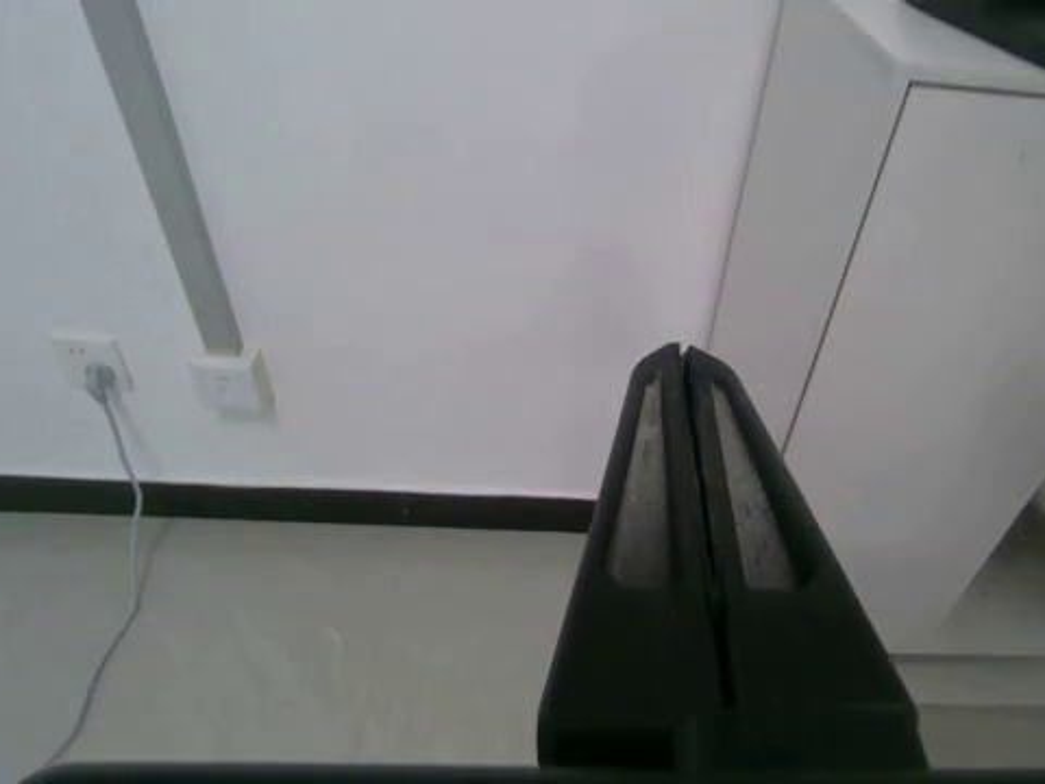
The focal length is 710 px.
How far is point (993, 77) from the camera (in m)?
0.430
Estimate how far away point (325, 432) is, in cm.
97.1
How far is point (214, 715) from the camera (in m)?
0.876
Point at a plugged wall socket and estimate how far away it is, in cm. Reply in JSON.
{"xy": [227, 377], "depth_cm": 86.5}
